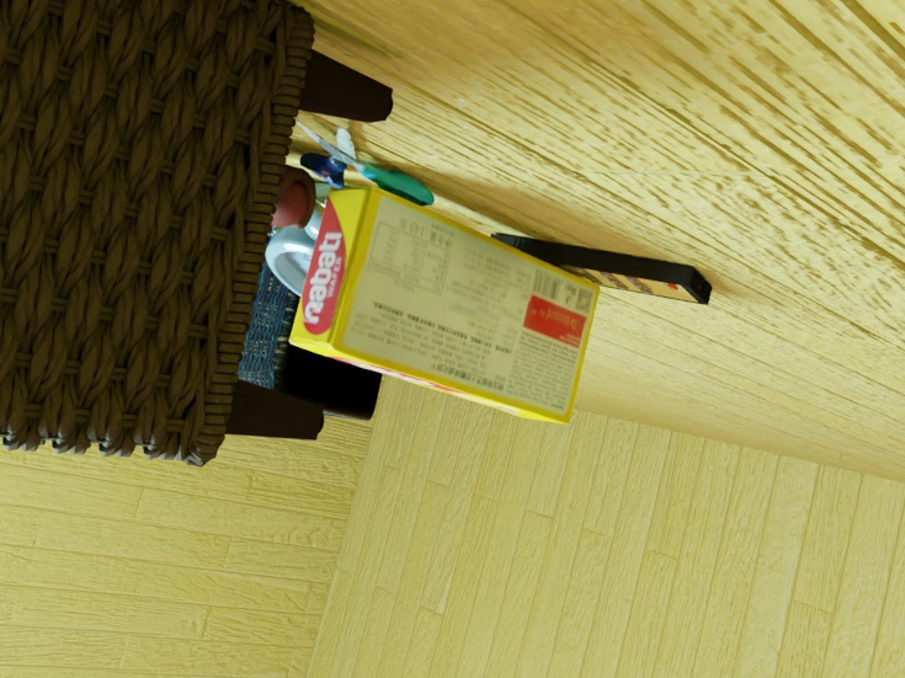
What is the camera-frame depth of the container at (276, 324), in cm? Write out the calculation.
Edge pixels: (247, 329), (381, 378)
True span across the view ≈ 10.9 cm
Span in the image = √((381 - 247)² + (378 - 329)²) = 143 px
Focal length ≈ 1130 px
Depth = focal length × true span / span in the image = 1130 × 10.9 / 143 = 86.1 cm
